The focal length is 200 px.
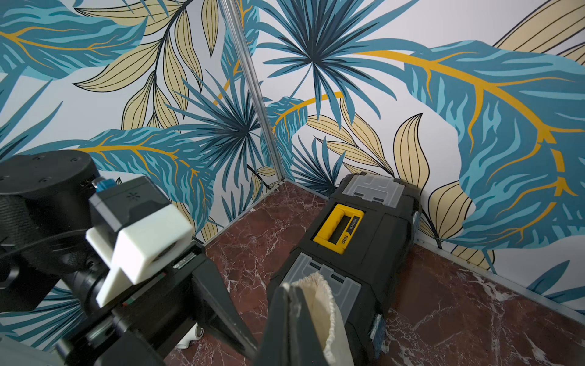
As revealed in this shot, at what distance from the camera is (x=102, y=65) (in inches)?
20.31

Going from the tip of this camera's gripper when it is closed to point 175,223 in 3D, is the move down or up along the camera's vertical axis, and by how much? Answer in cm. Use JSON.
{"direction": "up", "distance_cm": 2.7}

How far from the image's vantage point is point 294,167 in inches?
36.14

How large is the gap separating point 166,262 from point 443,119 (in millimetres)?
516

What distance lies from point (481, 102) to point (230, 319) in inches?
19.57

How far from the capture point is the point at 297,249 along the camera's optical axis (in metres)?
0.449

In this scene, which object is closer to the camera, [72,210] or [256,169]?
[72,210]

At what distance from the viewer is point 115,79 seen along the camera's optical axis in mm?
539

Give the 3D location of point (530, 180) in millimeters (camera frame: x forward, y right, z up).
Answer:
(370, 439, -2)

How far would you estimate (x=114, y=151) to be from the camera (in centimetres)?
58.0

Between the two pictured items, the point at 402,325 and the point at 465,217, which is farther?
the point at 465,217

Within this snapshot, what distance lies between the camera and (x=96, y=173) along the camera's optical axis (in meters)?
0.169

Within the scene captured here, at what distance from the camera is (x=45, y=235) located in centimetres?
15.0

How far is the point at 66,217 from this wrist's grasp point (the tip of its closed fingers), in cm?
17.6

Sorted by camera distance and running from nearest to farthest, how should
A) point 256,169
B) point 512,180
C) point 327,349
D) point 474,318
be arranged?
point 327,349
point 512,180
point 474,318
point 256,169

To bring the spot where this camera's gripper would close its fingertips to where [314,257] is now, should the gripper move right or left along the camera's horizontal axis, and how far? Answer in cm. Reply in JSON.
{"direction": "right", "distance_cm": 5.5}

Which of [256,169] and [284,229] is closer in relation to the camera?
[284,229]

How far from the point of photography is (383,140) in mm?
540

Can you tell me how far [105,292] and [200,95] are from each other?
672 mm

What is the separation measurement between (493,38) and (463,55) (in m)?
0.039

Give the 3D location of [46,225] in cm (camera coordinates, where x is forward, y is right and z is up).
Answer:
(14.7, -17.3, -3.0)

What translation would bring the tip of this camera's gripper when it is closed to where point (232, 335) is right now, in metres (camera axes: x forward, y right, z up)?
(0.073, -0.046, -0.068)

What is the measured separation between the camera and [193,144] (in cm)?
72.0

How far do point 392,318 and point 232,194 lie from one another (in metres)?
0.676

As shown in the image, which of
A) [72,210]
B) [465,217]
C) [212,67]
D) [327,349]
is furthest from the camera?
[212,67]

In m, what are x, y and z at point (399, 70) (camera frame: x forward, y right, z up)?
(0.431, 0.236, 0.214)

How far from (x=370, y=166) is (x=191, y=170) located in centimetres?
60.8
